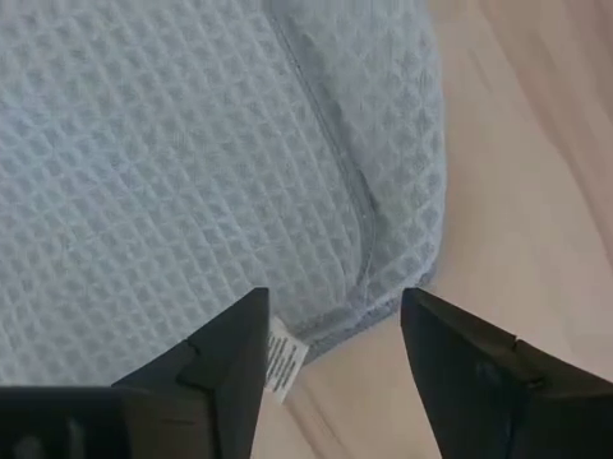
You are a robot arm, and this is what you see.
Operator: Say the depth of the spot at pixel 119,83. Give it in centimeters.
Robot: I'd say 14.1 centimeters.
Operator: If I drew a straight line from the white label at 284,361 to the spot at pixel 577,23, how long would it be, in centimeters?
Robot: approx 15.3 centimeters
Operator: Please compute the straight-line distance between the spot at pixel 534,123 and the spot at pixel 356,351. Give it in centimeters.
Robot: I get 10.3 centimeters.
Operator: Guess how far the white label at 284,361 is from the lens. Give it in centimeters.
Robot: 15.9 centimeters from the camera.
